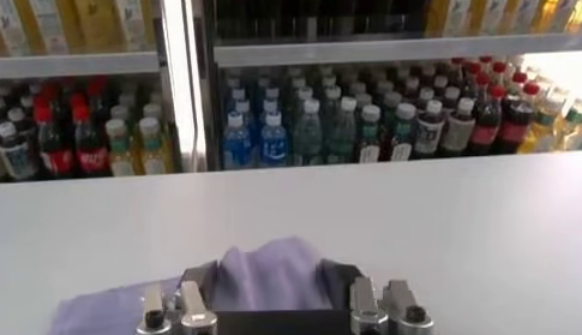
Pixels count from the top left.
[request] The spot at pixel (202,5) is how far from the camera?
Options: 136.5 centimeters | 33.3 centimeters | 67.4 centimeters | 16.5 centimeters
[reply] 67.4 centimeters
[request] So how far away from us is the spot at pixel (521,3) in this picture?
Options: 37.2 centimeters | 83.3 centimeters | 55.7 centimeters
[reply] 83.3 centimeters
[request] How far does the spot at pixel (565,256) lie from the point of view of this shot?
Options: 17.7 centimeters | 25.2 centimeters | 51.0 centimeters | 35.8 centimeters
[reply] 25.2 centimeters
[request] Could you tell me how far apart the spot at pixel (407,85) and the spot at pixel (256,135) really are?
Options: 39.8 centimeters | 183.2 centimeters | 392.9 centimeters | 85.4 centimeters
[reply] 39.8 centimeters
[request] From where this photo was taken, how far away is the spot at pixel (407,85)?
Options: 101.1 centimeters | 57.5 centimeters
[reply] 101.1 centimeters
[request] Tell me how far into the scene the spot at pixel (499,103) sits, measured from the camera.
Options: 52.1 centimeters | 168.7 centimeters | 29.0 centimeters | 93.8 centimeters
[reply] 93.8 centimeters
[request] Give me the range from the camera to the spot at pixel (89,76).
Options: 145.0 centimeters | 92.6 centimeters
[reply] 92.6 centimeters
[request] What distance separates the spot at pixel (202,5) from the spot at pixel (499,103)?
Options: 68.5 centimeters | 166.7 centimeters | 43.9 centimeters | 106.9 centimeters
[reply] 68.5 centimeters
